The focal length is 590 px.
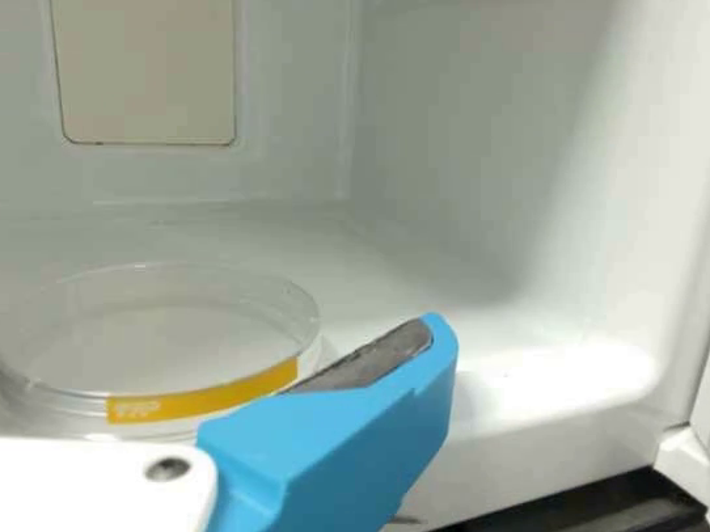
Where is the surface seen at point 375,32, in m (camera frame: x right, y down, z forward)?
(0.013, -0.145, 0.365)

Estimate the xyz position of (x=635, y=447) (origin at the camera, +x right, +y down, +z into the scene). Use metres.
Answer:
(0.090, 0.058, 0.191)

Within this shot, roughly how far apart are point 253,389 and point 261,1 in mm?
278

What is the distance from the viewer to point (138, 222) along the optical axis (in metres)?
0.342

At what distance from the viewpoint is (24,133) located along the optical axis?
1.096 ft

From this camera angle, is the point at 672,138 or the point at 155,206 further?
the point at 155,206

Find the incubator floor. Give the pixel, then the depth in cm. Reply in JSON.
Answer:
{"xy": [422, 277], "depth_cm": 28.0}

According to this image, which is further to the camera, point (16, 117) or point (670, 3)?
point (16, 117)

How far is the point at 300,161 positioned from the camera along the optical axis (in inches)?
15.52

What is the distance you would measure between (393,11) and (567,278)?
0.660ft

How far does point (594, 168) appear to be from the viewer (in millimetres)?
211

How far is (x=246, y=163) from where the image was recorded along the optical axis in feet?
1.257

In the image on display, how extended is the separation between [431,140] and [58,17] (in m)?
0.211

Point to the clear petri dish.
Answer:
[153, 328]

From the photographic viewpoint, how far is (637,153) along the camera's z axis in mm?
193

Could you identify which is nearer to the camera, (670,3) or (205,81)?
(670,3)

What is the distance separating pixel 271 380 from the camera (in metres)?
0.155

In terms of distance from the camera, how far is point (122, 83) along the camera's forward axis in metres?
0.341

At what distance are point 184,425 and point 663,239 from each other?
151 millimetres
